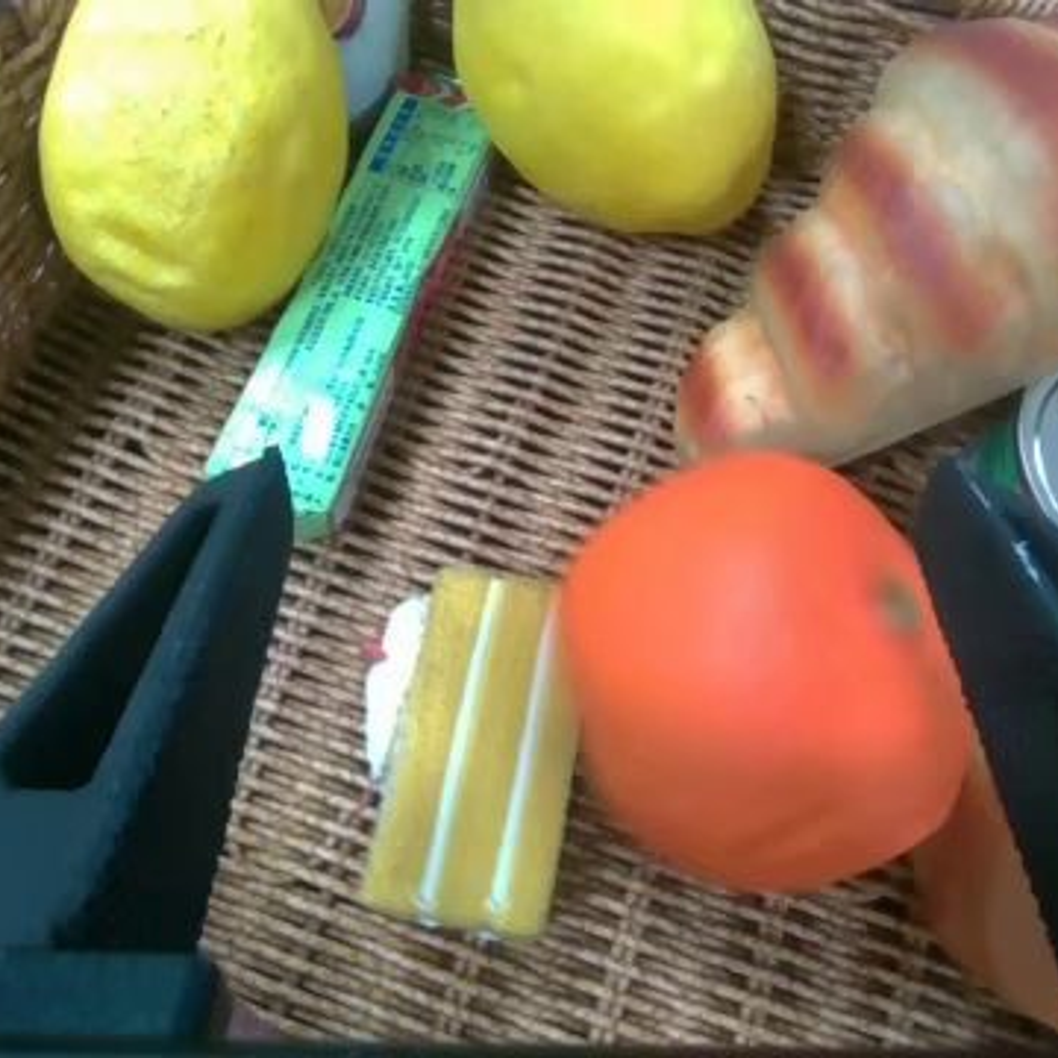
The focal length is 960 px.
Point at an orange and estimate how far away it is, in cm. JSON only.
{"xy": [777, 730], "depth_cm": 14.1}
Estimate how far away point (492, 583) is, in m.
0.184
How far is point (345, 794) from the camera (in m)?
0.201
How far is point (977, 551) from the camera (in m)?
0.118
